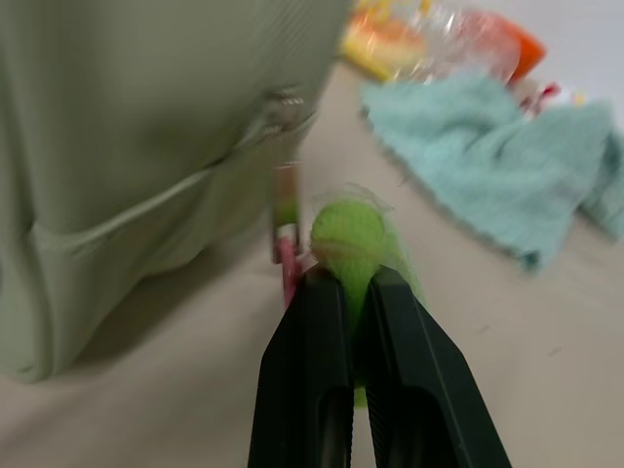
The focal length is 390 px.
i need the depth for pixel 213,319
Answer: 14.6 centimeters
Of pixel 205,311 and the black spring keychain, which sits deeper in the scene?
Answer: I can't see the black spring keychain here.
